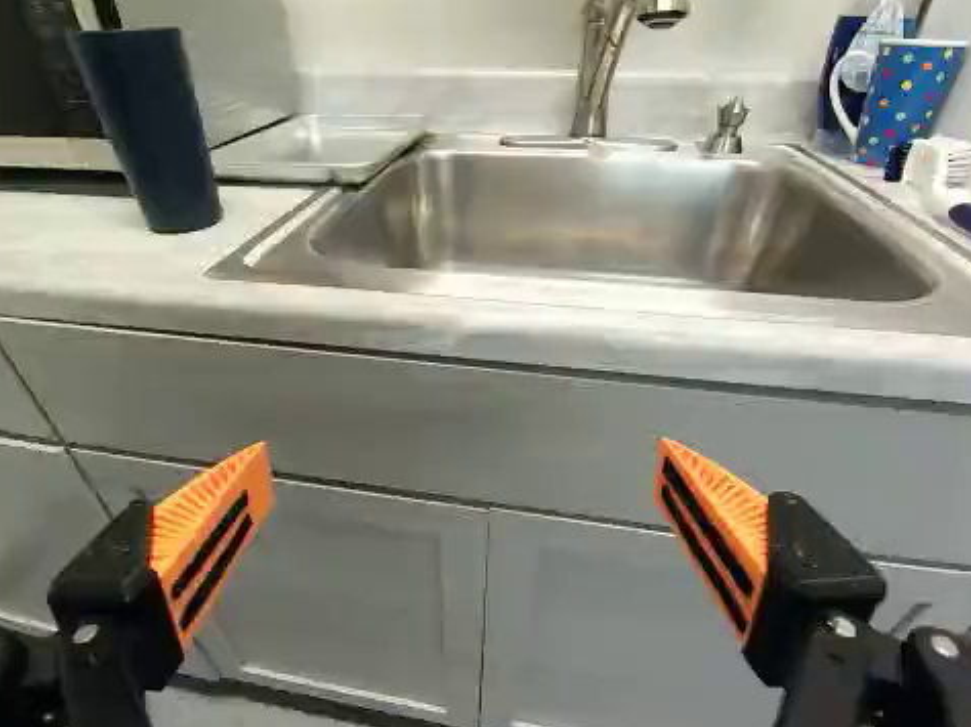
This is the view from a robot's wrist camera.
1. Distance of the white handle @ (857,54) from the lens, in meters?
~0.630 meters
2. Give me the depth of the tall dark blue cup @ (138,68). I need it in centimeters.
~39.6 centimeters
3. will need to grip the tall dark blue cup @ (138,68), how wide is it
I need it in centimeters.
~7.8 centimeters
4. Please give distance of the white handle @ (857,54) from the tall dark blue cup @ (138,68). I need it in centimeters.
~83.3 centimeters
